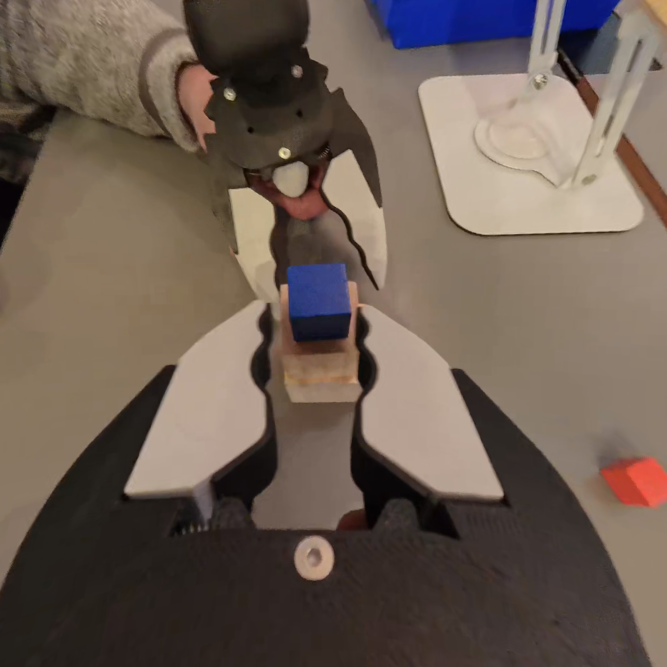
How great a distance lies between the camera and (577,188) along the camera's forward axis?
0.311 meters

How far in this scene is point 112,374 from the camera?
0.767 ft

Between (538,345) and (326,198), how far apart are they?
18.8cm

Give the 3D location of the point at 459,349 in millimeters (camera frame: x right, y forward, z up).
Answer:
(92, 251, -10)

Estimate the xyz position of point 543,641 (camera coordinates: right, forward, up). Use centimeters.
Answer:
(2.7, 4.5, -4.0)

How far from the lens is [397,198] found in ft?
1.014

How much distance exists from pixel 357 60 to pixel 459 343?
37.4 cm

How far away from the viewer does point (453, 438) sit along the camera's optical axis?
0.250 ft

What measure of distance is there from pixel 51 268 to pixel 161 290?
10.2 centimetres

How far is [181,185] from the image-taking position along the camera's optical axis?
30.8 centimetres

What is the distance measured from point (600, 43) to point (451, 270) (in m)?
0.404

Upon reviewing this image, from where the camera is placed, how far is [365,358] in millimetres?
102

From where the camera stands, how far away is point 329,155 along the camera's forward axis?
211 mm

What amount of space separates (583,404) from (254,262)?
0.798ft

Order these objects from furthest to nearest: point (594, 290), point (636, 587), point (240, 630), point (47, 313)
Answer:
point (594, 290), point (47, 313), point (636, 587), point (240, 630)

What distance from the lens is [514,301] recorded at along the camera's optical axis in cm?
26.8

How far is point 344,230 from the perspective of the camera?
0.292 metres

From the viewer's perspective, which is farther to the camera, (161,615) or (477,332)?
(477,332)

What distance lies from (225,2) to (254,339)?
115 millimetres

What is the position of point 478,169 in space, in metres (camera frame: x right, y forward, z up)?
(0.138, 0.321, 0.160)

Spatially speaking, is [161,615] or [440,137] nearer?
[161,615]

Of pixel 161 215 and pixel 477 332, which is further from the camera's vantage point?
pixel 161 215

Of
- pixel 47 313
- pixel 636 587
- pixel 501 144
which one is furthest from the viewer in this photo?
pixel 501 144
